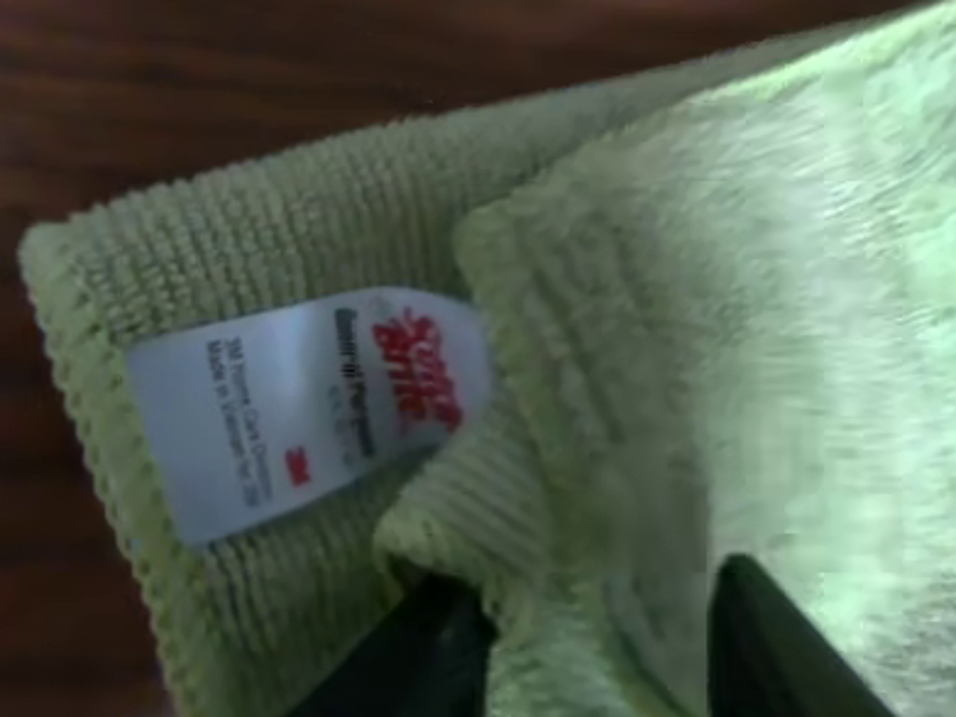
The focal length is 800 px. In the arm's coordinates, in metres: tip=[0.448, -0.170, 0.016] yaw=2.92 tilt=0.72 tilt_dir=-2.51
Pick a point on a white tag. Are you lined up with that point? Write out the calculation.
White tag: at (287, 395)
Going straight down, the gripper lands at: (587, 591)
Error right in the image ≈ -0.034 m
Error up in the image ≈ 0.024 m
Image right, in the arm's axes = (cos(yaw), sin(yaw)) = (cos(2.92), sin(2.92)) = (-0.976, 0.220)
Image up, in the arm's axes = (-sin(yaw), cos(yaw)) = (-0.220, -0.976)
Move = error right · image right + error up · image up = -0.034 · (-0.976, 0.220) + 0.024 · (-0.220, -0.976) = (0.028, -0.031) m
New position = tip + move = (0.448, -0.170) + (0.028, -0.031) = (0.476, -0.201) m
Distance to move = √(0.028² + (-0.031)²) = 0.042 m
Lined up (within 0.02 m)? 0.042 ≥ 0.02, so no
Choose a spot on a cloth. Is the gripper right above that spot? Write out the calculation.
Cloth: at (798, 248)
Going straight down, the gripper lands at: (587, 591)
Error right in the image ≈ 0.033 m
Error up in the image ≈ 0.044 m
Image right, in the arm's axes = (cos(yaw), sin(yaw)) = (cos(2.92), sin(2.92)) = (-0.976, 0.220)
Image up, in the arm's axes = (-sin(yaw), cos(yaw)) = (-0.220, -0.976)
Move = error right · image right + error up · image up = 0.033 · (-0.976, 0.220) + 0.044 · (-0.220, -0.976) = (-0.042, -0.036) m
New position = tip + move = (0.448, -0.170) + (-0.042, -0.036) = (0.406, -0.206) m
Distance to move = √((-0.042)² + (-0.036)²) = 0.055 m
Lined up (within 0.02 m)? 0.055 ≥ 0.02, so no
